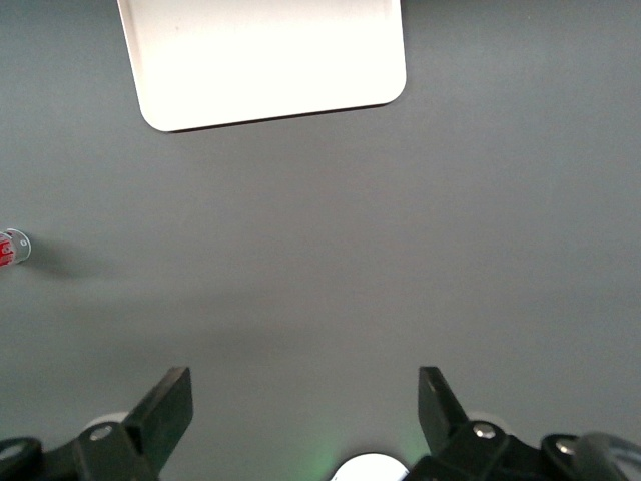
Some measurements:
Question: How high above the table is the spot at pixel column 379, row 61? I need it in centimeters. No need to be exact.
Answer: It's 0 cm up.

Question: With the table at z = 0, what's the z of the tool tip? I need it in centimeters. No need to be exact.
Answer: I'd estimate 44 cm.

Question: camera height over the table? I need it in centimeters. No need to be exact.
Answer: It's 58 cm up.

